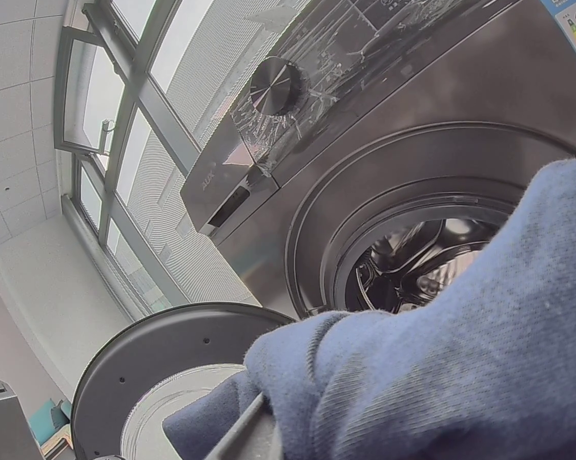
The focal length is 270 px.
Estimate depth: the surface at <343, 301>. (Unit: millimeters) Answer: around 351 millimeters
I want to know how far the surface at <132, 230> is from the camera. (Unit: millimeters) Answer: around 2503 millimeters
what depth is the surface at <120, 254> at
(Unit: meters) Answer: around 3.256 meters
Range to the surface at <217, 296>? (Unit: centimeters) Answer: around 217.8 centimeters
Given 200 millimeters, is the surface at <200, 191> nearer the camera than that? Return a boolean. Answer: false
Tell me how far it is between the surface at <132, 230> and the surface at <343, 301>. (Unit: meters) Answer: around 2.710 meters
